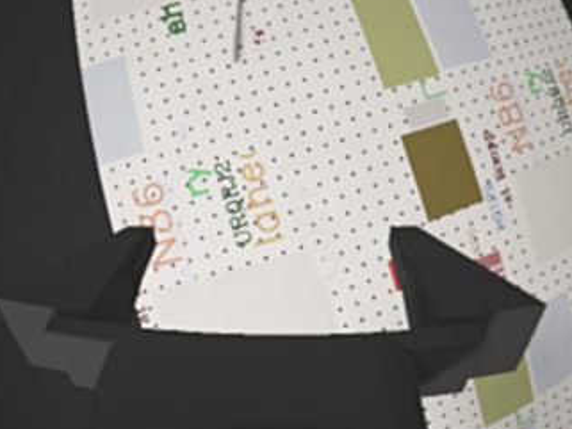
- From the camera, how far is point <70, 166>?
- 0.969 m
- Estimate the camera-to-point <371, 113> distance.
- 0.364 m
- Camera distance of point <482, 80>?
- 0.372 m
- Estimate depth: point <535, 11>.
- 0.379 m
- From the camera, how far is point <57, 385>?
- 0.951 m
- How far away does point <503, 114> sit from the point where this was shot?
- 0.372 m
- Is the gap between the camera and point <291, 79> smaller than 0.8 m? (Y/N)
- Y
